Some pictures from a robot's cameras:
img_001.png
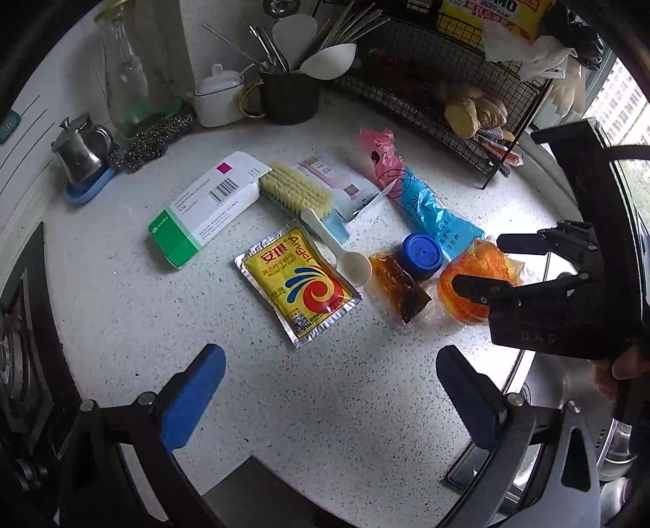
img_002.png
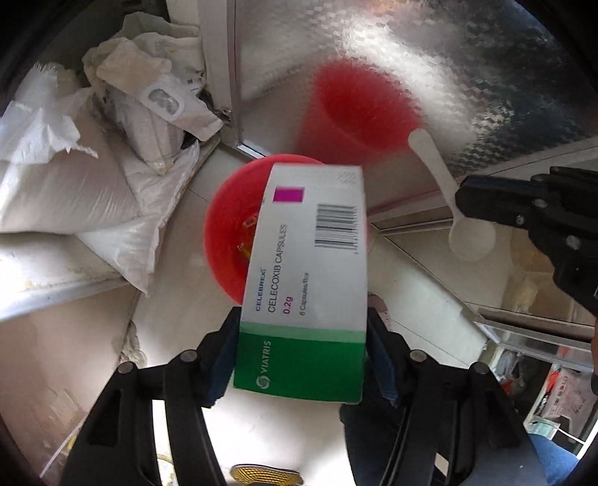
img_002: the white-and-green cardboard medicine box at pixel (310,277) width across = 5.1 cm
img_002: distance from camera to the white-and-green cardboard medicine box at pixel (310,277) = 9.3 cm
